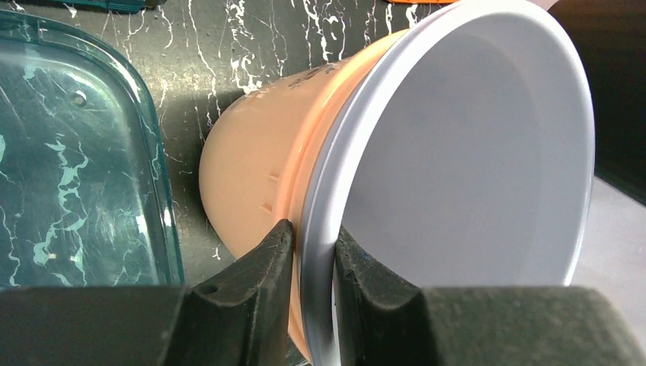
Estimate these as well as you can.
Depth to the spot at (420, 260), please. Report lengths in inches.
11.4 inches.
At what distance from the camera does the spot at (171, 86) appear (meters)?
0.328 meters.
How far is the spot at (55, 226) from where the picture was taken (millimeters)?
290 millimeters.
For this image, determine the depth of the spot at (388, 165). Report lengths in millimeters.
312 millimeters.
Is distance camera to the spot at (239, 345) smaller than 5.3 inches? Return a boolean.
True
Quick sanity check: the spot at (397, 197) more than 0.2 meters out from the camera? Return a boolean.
True
